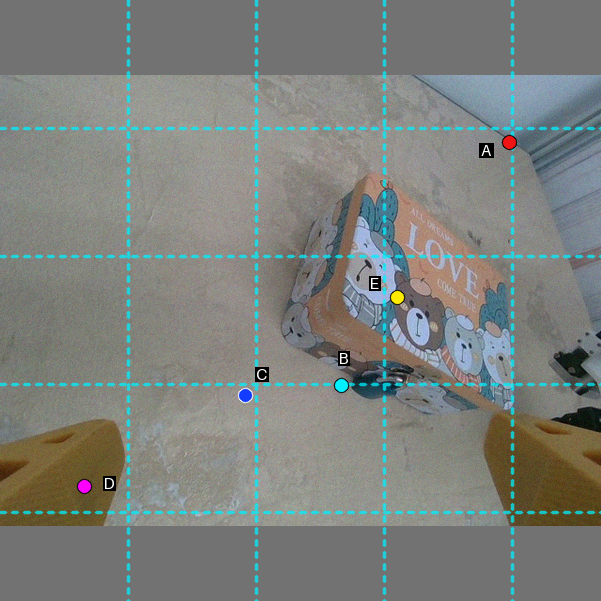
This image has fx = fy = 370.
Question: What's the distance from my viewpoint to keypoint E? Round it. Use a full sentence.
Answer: In camera coordinates, keypoint E has a depth of 0.24 meters.

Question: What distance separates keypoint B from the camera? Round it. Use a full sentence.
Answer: By my estimate, keypoint B is 0.28 meters from the camera.

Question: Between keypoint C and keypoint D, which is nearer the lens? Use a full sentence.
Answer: Of keypoint D and keypoint C, the shallower in depth is keypoint D.

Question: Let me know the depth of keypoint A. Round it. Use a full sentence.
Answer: Keypoint A lies at roughly 0.70 meters from the camera.

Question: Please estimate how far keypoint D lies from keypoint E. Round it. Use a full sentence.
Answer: Keypoint D and keypoint E are 0.20 meters apart.

